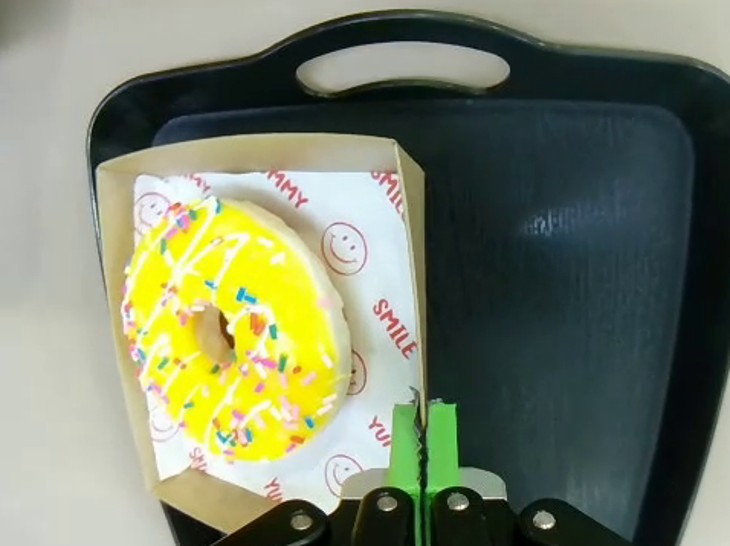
<question>How far from the camera would you say pixel [338, 275] is?</question>
<answer>The camera is separated from pixel [338, 275] by 16.3 cm.</answer>
<question>Figure out whether pixel [342, 211] or pixel [675, 484] is nearer the camera.</question>
<answer>Between pixel [675, 484] and pixel [342, 211], the one more in the foreground is pixel [342, 211].</answer>
<question>What's the camera's distance to pixel [684, 456]?</question>
<answer>In camera coordinates, pixel [684, 456] has a depth of 22.7 cm.</answer>
<question>What's the depth of pixel [388, 234] in this frame?</question>
<answer>From the viewpoint of this photo, pixel [388, 234] is 15.6 cm away.</answer>
<question>depth from camera for pixel [213, 183]</question>
<answer>Pixel [213, 183] is at a depth of 17.7 cm.</answer>
<question>So how far is pixel [684, 456] from pixel [388, 234]?</question>
<answer>Pixel [388, 234] lies at a distance from pixel [684, 456] of about 19.2 cm.</answer>
